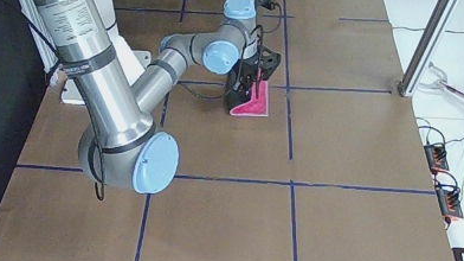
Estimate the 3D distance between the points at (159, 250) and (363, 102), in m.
0.83
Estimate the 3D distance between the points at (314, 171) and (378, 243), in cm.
27.0
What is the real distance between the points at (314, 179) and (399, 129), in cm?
34.6
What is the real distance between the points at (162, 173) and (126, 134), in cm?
10.4
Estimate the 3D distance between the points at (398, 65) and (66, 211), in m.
1.20
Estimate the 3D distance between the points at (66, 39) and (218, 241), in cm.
63.1
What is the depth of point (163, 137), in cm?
80.4
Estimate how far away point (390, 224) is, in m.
1.16
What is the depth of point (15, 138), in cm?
146.5
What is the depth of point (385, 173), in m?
1.26
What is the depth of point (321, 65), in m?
1.53
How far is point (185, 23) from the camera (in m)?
1.67
